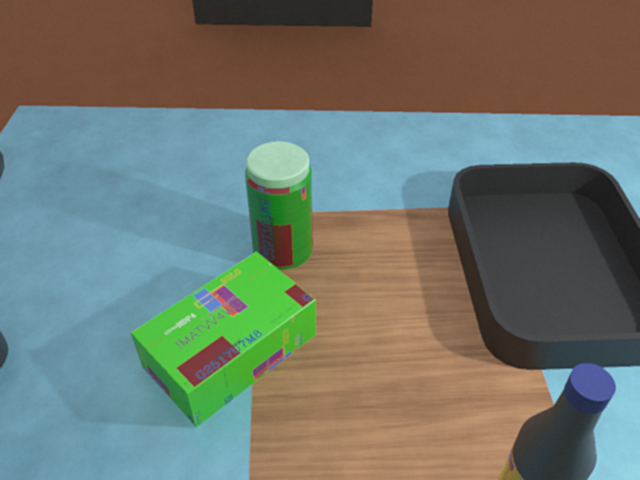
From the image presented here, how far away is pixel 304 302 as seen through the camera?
0.696m

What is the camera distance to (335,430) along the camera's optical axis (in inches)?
25.94

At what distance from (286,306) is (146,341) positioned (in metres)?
0.152

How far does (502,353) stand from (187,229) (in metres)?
0.446

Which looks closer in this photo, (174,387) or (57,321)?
(174,387)

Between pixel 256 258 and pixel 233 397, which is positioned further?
pixel 256 258

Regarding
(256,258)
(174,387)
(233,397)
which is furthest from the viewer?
(256,258)

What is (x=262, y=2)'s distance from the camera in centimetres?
286.9

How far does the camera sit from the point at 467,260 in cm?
79.6

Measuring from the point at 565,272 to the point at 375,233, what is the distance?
0.825ft

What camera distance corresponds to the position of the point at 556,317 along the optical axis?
761 mm

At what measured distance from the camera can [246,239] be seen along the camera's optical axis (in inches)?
33.91

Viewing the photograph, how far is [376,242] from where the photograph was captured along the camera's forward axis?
0.856m

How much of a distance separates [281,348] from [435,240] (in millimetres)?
281

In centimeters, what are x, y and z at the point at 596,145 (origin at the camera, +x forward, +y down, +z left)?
(101.4, -15.2, -44.4)

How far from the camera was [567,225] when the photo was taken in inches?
34.47

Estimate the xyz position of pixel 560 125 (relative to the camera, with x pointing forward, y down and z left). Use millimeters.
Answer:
(1053, -191, -402)
